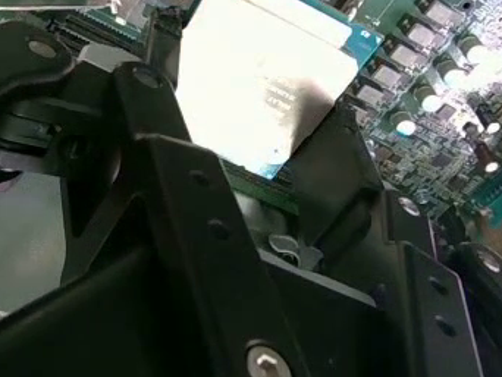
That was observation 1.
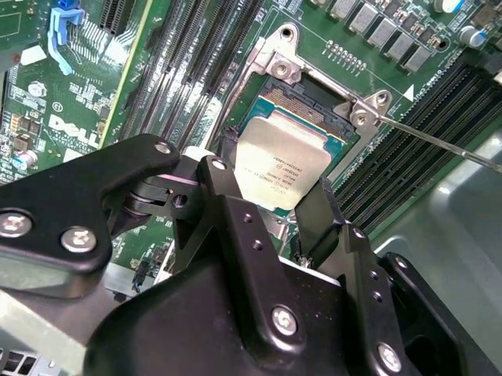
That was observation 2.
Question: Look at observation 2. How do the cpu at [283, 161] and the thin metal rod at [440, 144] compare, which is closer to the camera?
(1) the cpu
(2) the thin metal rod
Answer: 2

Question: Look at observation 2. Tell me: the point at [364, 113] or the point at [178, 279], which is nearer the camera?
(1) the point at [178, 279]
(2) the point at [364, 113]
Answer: 1

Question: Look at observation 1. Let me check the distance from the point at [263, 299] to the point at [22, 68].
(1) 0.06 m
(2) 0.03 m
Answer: 1

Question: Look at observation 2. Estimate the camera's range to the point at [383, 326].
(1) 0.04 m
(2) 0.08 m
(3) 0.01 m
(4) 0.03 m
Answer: 2

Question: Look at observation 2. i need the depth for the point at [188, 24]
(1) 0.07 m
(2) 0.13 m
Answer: 2

